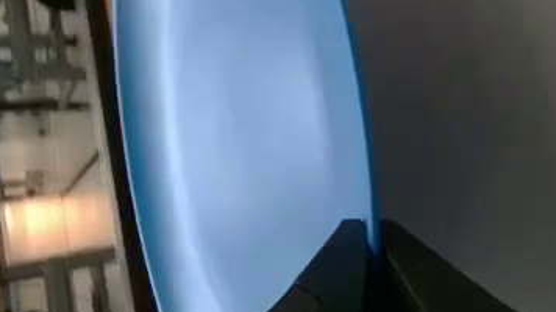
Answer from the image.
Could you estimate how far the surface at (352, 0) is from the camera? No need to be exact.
That's 196mm.

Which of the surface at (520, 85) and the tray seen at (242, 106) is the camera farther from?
The tray seen at (242, 106) sits farther back.

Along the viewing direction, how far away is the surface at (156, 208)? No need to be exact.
237mm.

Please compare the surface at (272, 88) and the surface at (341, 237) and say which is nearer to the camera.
The surface at (341, 237), I think.

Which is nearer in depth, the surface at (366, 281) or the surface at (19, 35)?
Pretty sure it's the surface at (366, 281).

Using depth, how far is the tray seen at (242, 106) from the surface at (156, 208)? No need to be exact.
Looks like 88mm.

